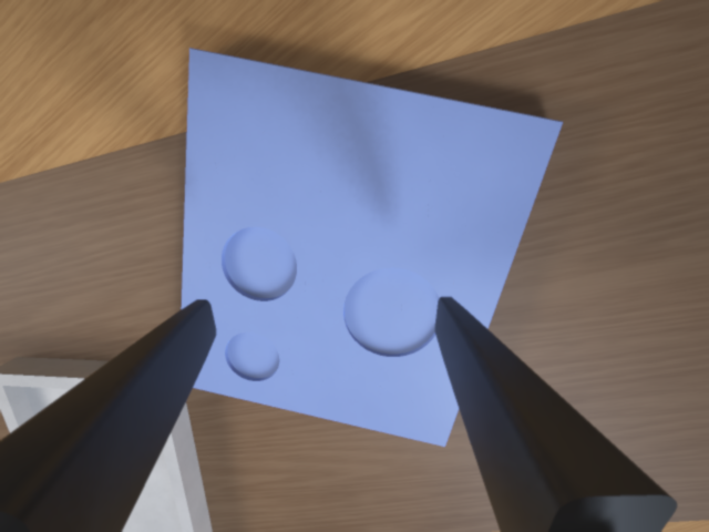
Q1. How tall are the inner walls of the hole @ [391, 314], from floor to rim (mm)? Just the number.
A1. 3

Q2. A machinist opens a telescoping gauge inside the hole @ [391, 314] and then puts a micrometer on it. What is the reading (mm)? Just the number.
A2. 54

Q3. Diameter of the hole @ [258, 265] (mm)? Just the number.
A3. 43

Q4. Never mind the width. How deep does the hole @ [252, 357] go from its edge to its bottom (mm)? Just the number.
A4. 3

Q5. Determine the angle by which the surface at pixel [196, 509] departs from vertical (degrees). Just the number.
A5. 0

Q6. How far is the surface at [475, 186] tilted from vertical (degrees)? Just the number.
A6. 90

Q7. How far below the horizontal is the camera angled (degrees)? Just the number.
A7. 71

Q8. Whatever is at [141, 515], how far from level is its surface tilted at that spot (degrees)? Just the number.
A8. 0

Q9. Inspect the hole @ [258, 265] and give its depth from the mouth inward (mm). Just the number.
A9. 4

